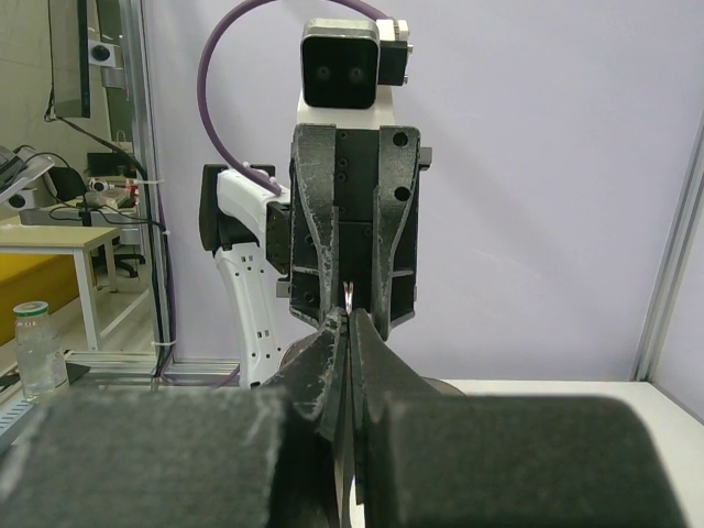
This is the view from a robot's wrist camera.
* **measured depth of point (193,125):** 29.2 in.
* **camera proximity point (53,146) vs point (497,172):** Point (497,172).
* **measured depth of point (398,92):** 29.3 in.
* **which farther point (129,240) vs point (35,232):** Point (35,232).
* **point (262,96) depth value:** 29.0 in.
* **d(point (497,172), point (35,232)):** 82.7 in.
